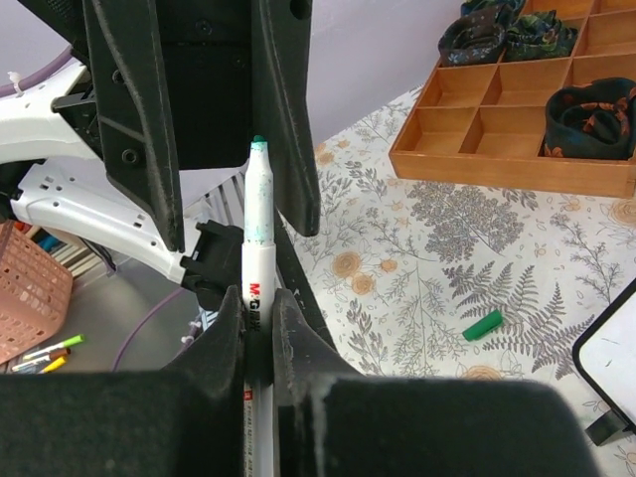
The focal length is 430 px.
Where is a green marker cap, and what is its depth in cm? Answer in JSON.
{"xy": [492, 320], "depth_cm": 42.4}
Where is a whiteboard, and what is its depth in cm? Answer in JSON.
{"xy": [629, 357], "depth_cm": 31.0}
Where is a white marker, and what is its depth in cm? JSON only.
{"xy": [257, 247], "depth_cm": 12.2}
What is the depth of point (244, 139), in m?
0.187
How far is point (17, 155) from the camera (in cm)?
37.2
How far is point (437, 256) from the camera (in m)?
0.503
